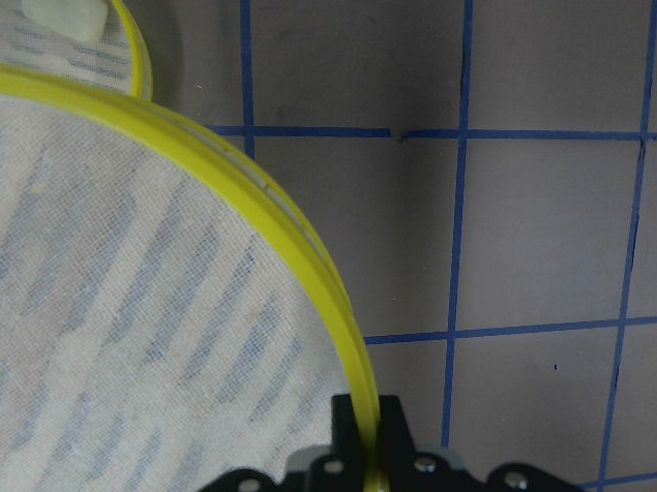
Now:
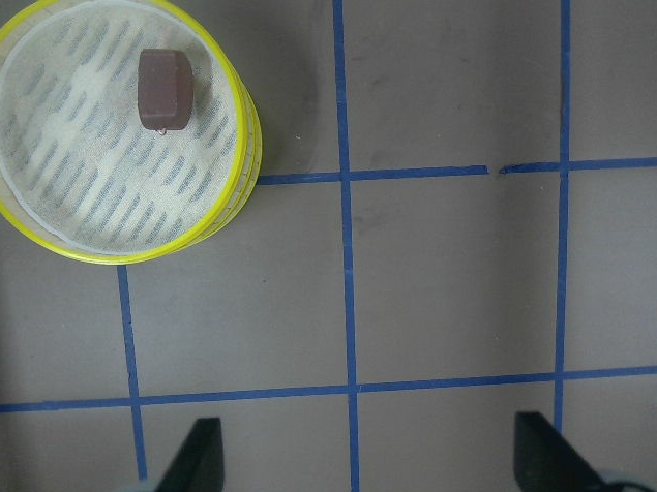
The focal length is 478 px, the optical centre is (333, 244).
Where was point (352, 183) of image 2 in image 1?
[256, 139]
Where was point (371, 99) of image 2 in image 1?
[277, 52]
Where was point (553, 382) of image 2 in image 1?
[445, 341]
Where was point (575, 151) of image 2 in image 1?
[473, 120]
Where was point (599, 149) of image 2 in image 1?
[495, 119]
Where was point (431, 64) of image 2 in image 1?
[339, 21]
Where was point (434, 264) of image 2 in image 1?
[336, 224]
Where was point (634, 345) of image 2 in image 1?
[519, 306]
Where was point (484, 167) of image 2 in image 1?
[388, 131]
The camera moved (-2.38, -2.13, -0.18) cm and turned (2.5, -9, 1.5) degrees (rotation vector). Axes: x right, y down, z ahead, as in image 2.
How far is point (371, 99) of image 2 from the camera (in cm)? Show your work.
Same point in image 1: (277, 52)
Lens distortion: small
With the camera's turn undone = (277, 52) rotated by (-2.5, 9, -1.5) degrees = (348, 78)
Shift in x = 348 - 371 = -23 px
Pixels from centre = 348 - 333 = 15 px
Depth = (focal length · move right - pixels from centre · move ahead) / shift = (478 · (-2.38) - 15 · (-0.18)) / (-23) = (-1137.64 - (-2.7)) / (-23) = -1134.94 / (-23) = 49.3 cm
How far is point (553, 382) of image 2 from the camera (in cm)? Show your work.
Same point in image 1: (445, 341)
Lens distortion: small
With the camera's turn undone = (445, 341) rotated by (-2.5, 9, -1.5) degrees = (533, 364)
Shift in x = 533 - 553 = -20 px
Pixels from centre = 533 - 333 = 200 px
Depth = (focal length · move right - pixels from centre · move ahead) / shift = (478 · (-2.38) - 200 · (-0.18)) / (-20) = (-1137.64 - (-36)) / (-20) = -1101.64 / (-20) = 55.1 cm
